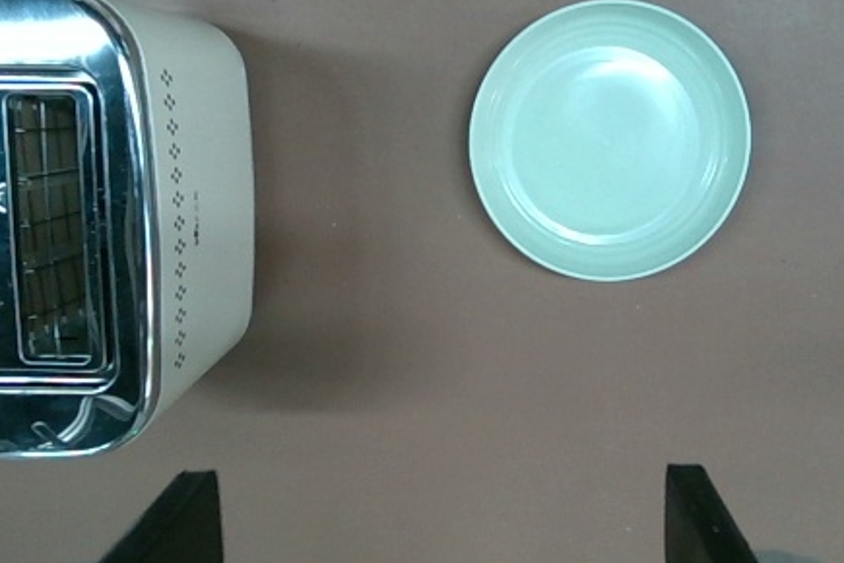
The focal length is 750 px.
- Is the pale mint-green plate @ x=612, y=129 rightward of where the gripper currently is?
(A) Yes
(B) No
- A
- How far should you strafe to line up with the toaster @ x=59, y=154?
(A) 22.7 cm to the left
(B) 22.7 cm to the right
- A
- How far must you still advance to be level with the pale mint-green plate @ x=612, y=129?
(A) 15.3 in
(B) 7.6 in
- A
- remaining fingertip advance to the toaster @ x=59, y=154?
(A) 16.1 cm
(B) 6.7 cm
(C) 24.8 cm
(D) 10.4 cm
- C
